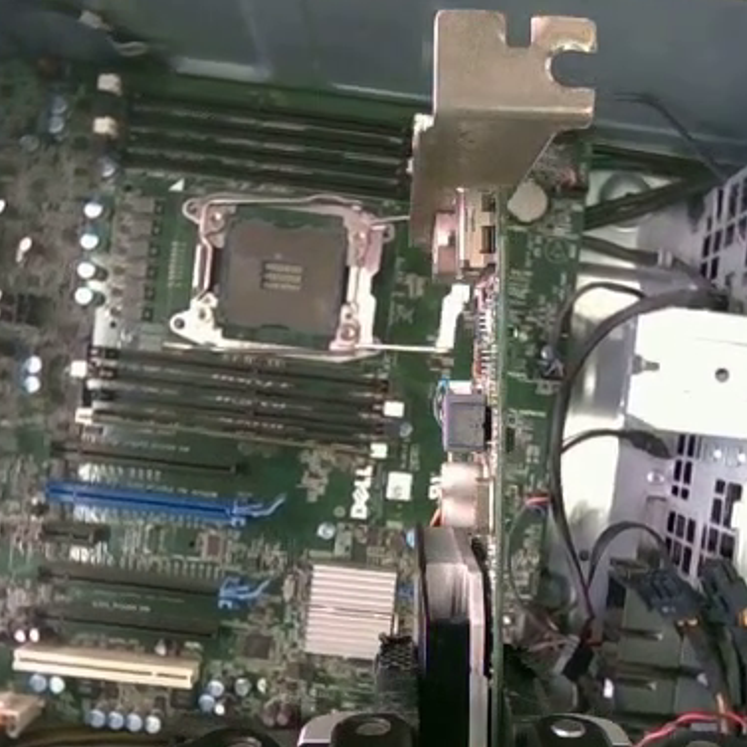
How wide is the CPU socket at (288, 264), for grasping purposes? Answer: Around 3.4 in.
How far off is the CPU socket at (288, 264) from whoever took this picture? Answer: Around 14.9 in.
